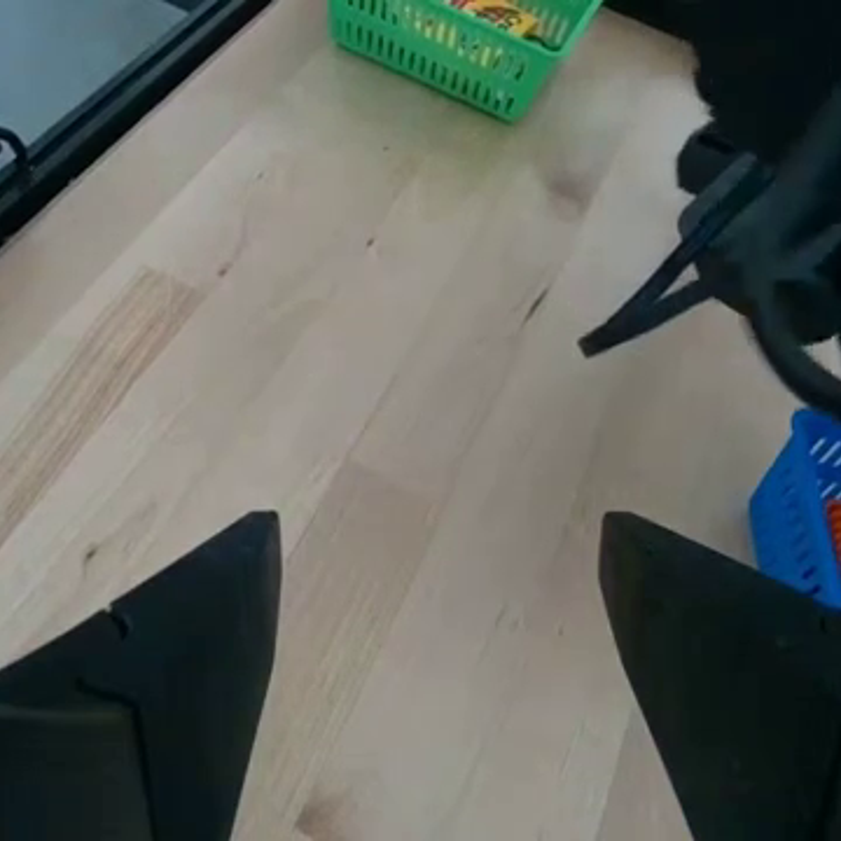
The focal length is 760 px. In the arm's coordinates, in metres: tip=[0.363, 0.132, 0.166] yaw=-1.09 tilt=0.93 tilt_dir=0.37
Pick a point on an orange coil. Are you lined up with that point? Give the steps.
Orange coil: at (837, 512)
Where the gripper would land, going straight down: (335, 746)
Offset right in the picture ≈ 0.182 m
Offset up in the picture ≈ 0.077 m
Picture right, in the arm's axes = (cos(yaw), sin(yaw)) = (cos(-1.09), sin(-1.09)) = (0.462, -0.887)
Picture up, in the arm's axes = (-sin(yaw), cos(yaw)) = (0.887, 0.462)
Move = offset right × picture right + offset up × picture up = 0.182 × (0.462, -0.887) + 0.077 × (0.887, 0.462) = (0.152, -0.126) m
Goal = tip + move = (0.363, 0.132) + (0.152, -0.126) = (0.515, 0.006) m
Distance to move = √(0.152² + (-0.126)²) = 0.197 m
Lined up (within 0.02 m)? 0.197 ≥ 0.02, so no
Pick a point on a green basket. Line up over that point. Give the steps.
Green basket: at (454, 59)
Where the gripper would land, going straight down: (335, 746)
Offset right in the picture ≈ 0.053 m
Offset up in the picture ≈ 0.357 m
Picture right, in the arm's axes = (cos(yaw), sin(yaw)) = (cos(-1.09), sin(-1.09)) = (0.462, -0.887)
Picture up, in the arm's axes = (-sin(yaw), cos(yaw)) = (0.887, 0.462)
Move = offset right × picture right + offset up × picture up = 0.053 × (0.462, -0.887) + 0.357 × (0.887, 0.462) = (0.341, 0.118) m
Goal = tip + move = (0.363, 0.132) + (0.341, 0.118) = (0.704, 0.250) m
Distance to move = √(0.341² + 0.118²) = 0.361 m
Lined up before the move (within 0.02 m)? 0.361 ≥ 0.02, so no
